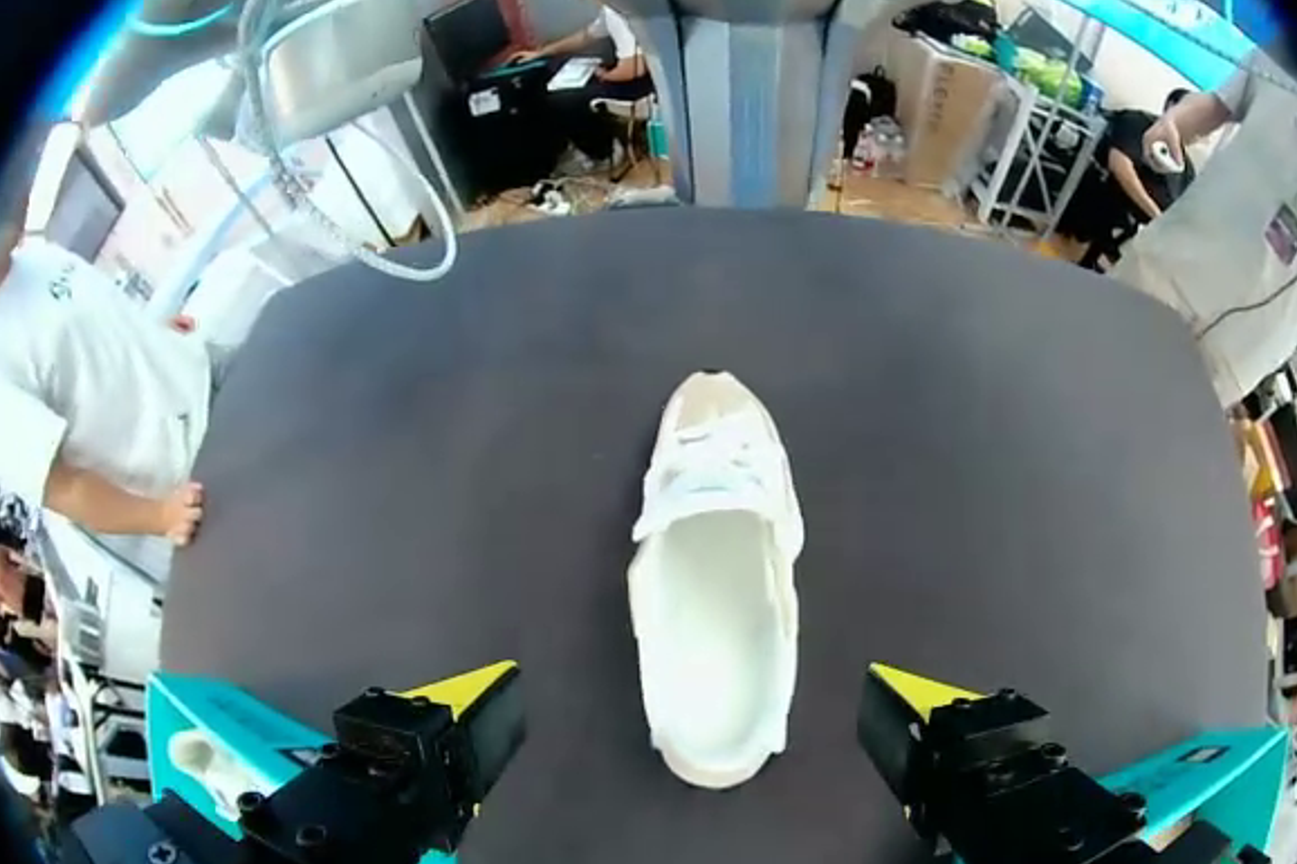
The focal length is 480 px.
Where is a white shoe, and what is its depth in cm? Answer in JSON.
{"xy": [741, 609], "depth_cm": 25.6}
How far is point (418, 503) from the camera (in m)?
0.390
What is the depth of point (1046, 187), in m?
1.300
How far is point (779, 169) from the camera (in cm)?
71.1
